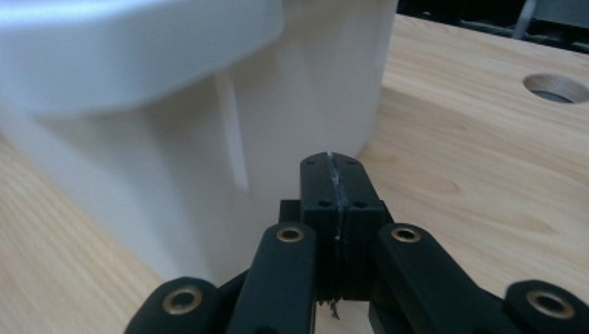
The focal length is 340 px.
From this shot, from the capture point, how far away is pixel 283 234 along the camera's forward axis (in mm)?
74

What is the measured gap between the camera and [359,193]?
0.274ft

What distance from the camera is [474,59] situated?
32.4 centimetres

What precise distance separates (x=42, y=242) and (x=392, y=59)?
0.314 m

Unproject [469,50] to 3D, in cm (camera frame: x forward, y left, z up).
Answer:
(33.9, -17.9, 11.9)

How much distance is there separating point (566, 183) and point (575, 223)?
0.032 metres

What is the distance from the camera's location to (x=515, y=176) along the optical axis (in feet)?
0.684

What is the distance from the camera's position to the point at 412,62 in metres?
0.322

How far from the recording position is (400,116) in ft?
0.847

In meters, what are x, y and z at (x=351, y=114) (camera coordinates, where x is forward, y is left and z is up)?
(0.185, -0.031, 0.029)

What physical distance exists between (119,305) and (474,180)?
208mm

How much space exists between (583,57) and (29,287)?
0.469m

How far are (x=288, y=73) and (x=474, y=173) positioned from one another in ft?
0.496

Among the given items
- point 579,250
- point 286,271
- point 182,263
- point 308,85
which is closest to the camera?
point 286,271

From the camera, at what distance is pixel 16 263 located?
0.173 m

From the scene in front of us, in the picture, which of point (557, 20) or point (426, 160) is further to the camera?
point (557, 20)

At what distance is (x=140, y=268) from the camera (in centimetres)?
16.9

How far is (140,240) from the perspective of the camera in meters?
0.131

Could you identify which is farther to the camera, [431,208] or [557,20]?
[557,20]

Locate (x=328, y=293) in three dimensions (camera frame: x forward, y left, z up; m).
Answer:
(0.081, -0.008, -0.031)

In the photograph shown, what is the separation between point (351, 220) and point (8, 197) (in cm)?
23.2

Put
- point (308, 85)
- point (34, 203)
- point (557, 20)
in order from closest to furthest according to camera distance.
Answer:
point (308, 85)
point (34, 203)
point (557, 20)
